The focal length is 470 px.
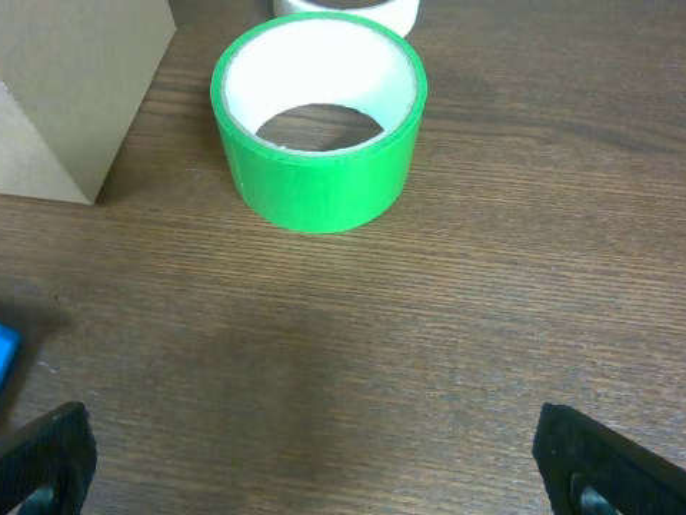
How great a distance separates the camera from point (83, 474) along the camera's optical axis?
8.8 centimetres

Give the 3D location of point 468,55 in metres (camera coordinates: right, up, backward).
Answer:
(0.073, 0.119, -0.275)

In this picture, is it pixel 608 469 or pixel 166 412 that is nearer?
pixel 608 469

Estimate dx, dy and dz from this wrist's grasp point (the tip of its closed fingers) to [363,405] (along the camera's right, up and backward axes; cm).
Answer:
(1.3, -2.3, -8.5)

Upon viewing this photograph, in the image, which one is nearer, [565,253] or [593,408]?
[593,408]

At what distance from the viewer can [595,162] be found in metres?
0.240

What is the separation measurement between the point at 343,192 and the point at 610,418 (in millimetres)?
135

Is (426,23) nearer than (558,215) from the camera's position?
No

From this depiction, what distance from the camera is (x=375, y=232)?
216 mm

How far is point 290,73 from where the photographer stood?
229 millimetres

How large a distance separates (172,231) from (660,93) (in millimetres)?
273

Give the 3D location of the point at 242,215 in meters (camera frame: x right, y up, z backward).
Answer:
(-0.048, 0.020, -0.218)

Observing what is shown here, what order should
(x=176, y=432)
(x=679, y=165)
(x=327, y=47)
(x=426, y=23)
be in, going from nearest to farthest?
1. (x=176, y=432)
2. (x=327, y=47)
3. (x=679, y=165)
4. (x=426, y=23)

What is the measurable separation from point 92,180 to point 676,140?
296mm

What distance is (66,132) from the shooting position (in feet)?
0.623

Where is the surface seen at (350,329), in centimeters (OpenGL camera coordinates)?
(0.3, -3.0, -19.4)

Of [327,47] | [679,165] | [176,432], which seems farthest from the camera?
[679,165]

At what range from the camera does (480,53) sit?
0.906 ft

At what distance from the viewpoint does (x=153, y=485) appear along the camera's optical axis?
0.164 meters

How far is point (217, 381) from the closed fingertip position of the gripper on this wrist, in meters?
0.099

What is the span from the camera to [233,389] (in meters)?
0.181

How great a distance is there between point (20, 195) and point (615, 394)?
0.279 meters

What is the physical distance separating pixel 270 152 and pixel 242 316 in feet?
0.230

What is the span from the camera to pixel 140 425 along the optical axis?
0.173 m

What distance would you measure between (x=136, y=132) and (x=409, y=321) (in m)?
0.171

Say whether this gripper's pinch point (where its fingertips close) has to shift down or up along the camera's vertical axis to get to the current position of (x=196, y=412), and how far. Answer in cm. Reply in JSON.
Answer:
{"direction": "down", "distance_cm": 2.5}

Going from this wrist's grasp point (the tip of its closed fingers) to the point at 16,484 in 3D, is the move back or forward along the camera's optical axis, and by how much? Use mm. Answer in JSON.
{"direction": "back", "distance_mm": 27}
